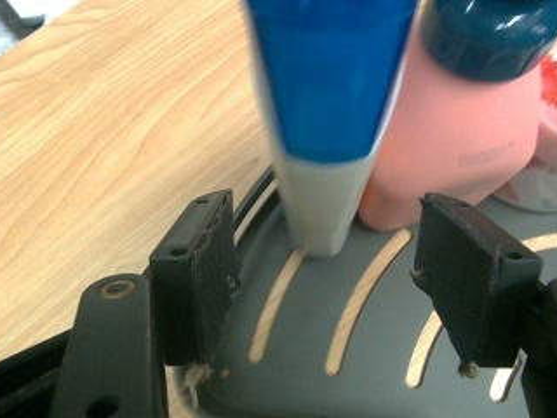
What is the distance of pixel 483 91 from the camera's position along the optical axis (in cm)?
11.3

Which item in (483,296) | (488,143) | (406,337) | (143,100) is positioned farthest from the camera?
(143,100)

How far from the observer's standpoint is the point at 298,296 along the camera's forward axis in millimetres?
205

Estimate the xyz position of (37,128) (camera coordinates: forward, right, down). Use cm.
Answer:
(25.4, -15.9, -5.4)

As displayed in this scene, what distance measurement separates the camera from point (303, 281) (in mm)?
207

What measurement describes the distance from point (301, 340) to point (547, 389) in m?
0.14

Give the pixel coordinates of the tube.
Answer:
(324, 131)

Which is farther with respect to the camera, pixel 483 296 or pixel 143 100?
pixel 143 100

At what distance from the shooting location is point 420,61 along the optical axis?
11.7 centimetres

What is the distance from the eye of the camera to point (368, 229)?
0.21 m

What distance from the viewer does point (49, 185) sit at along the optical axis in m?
0.24

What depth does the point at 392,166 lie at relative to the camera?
0.466 feet

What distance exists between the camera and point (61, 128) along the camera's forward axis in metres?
0.25

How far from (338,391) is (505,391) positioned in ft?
0.27

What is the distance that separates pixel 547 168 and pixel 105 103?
258 millimetres

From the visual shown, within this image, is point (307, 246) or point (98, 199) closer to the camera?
point (307, 246)

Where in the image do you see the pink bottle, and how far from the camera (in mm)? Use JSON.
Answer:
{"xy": [453, 148], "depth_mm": 127}

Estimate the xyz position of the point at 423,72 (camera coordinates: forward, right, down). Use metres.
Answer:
(0.117, 0.046, -0.043)

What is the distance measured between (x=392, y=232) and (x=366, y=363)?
0.07 m
